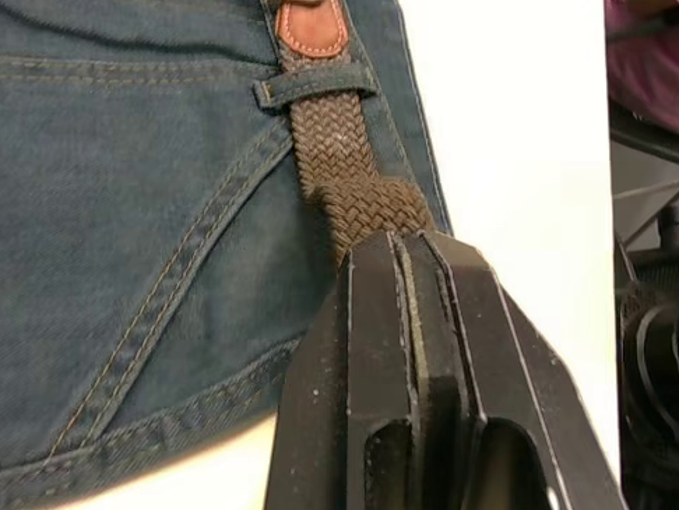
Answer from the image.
Input: What's the depth of the point at (453, 299) in this frame?
Output: Maybe 69 mm.
Input: Is the point at (502, 457) nearer to the point the photo was taken from than the point at (64, 278)?
Output: Yes
Input: the camera and the point at (653, 408) more than 600 mm apart?
Output: No
Input: Straight-line distance, the point at (64, 278) to the point at (502, 457)?
Output: approx 136 mm
Input: Is it the point at (147, 161) or the point at (414, 292) that's closer to the camera?
Output: That would be the point at (414, 292).
